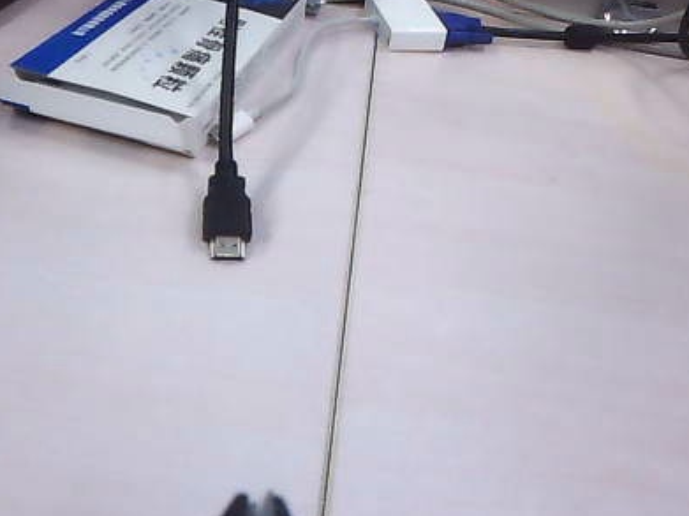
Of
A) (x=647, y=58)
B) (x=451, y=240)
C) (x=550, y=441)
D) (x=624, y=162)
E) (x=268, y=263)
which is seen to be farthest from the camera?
(x=647, y=58)

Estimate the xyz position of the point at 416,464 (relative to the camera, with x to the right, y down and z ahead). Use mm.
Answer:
(23, 66, 264)

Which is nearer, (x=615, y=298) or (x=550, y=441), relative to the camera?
(x=550, y=441)

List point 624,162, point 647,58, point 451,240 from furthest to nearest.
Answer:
point 647,58
point 624,162
point 451,240

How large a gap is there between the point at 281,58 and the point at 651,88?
9.76 inches

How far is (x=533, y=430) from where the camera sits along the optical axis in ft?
0.93

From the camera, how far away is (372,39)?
513 millimetres

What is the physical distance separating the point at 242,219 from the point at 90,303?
0.07 meters

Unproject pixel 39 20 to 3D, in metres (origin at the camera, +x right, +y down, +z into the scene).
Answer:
(-0.178, -0.139, 0.459)

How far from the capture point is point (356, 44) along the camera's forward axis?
19.75 inches

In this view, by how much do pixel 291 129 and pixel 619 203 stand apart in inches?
6.72

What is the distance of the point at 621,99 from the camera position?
0.50 meters

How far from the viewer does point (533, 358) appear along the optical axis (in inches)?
12.19

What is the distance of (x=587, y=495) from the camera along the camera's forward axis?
0.871ft

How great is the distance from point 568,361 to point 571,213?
0.10 metres

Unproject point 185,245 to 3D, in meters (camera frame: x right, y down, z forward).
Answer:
(-0.065, -0.005, 0.327)

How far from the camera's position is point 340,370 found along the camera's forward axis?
289 mm

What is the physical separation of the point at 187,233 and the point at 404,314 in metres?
0.10

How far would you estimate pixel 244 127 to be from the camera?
15.53 inches

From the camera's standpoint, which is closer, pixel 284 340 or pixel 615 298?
pixel 284 340

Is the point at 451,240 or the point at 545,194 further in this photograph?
the point at 545,194

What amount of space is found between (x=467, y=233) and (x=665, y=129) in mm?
189

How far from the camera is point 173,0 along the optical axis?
0.45m
